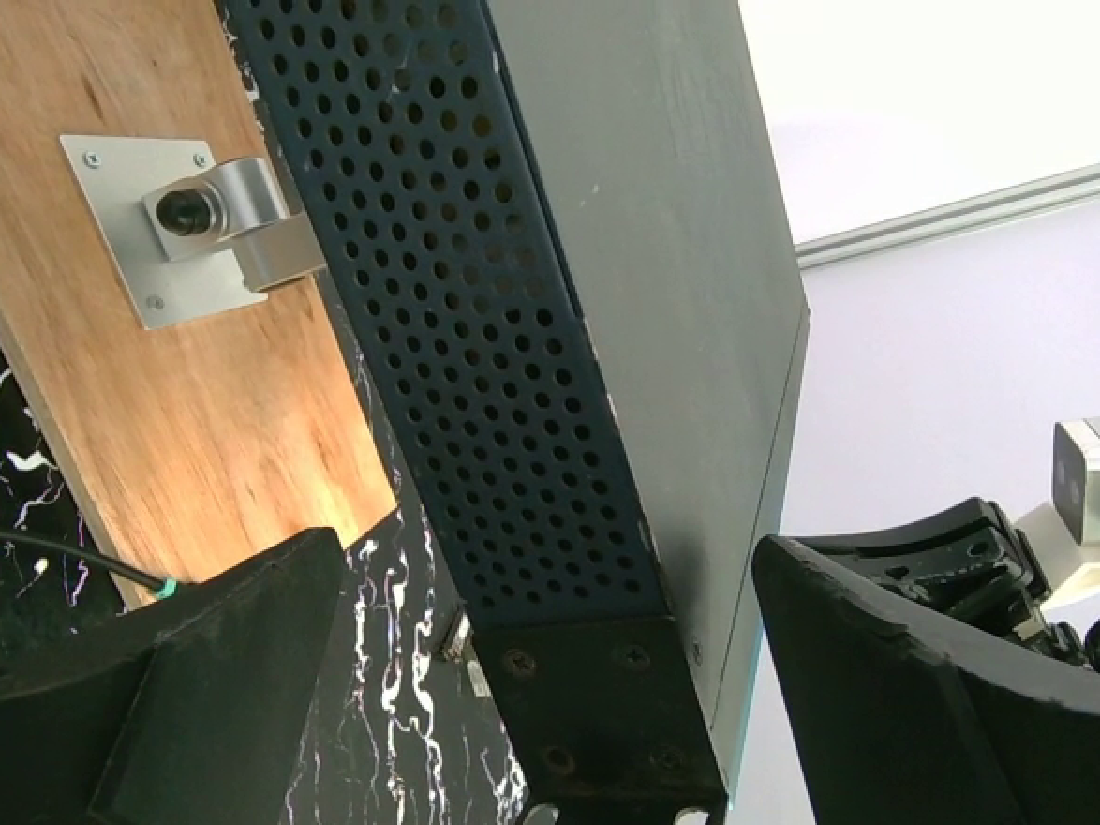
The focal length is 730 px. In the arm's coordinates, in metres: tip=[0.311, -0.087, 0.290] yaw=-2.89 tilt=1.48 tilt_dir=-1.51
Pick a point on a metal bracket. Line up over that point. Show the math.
Metal bracket: at (201, 235)
Spot straight below the gripper: (546, 551)
Gap right in the picture ≈ 0.051 m (measured in the arm's xy plane; from this camera angle, the point appears left of the landing spot)
Gap up in the picture ≈ 0.231 m
Picture right, in the arm's axes = (cos(yaw), sin(yaw)) = (cos(-2.89), sin(-2.89)) = (-0.969, -0.249)
Picture up, in the arm's axes = (-sin(yaw), cos(yaw)) = (0.249, -0.969)
Move = gap right × picture right + gap up × picture up = 0.051 × (-0.969, -0.249) + 0.231 × (0.249, -0.969) = (0.008, -0.237) m
New position = tip + move = (0.311, -0.087) + (0.008, -0.237) = (0.319, -0.324) m
Length of the move = √(0.008² + (-0.237)²) = 0.237 m
Already lined up (within 0.02 m)? 0.237 ≥ 0.02, so no
